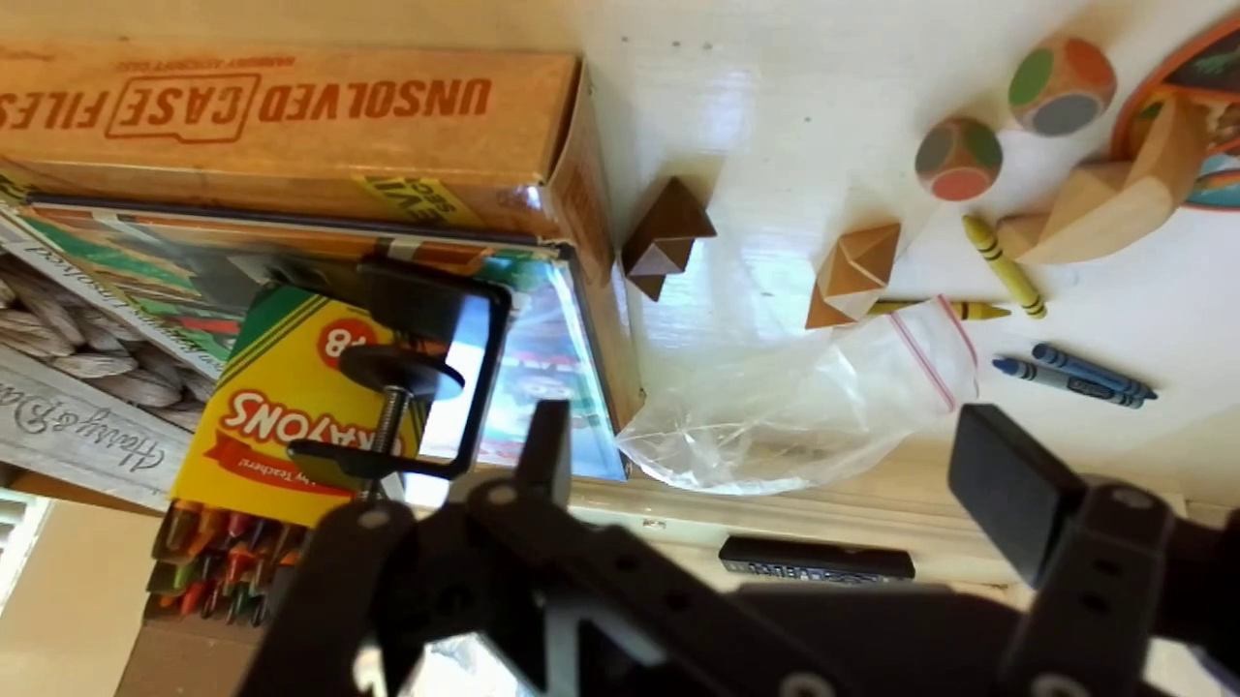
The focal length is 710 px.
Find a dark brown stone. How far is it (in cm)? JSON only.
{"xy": [670, 231], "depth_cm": 27.6}
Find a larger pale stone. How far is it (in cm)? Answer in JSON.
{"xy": [1114, 197], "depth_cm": 21.8}
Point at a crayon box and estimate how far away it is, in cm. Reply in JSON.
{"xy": [282, 417], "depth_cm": 25.5}
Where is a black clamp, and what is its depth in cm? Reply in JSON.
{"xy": [484, 378], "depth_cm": 24.3}
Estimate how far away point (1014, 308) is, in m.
0.33
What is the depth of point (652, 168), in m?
0.27
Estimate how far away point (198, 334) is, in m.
0.34
